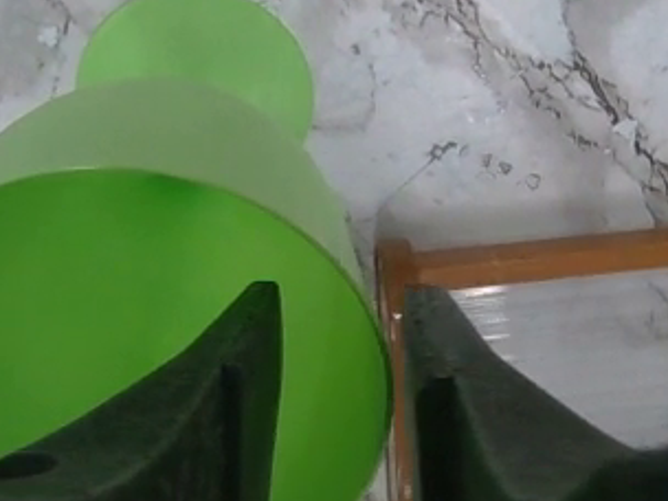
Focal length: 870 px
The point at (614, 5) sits 27.6 centimeters from the camera.
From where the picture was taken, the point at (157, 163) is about 12.6 centimeters away.
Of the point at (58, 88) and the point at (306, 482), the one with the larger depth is the point at (58, 88).
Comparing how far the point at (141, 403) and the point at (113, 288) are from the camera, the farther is the point at (113, 288).
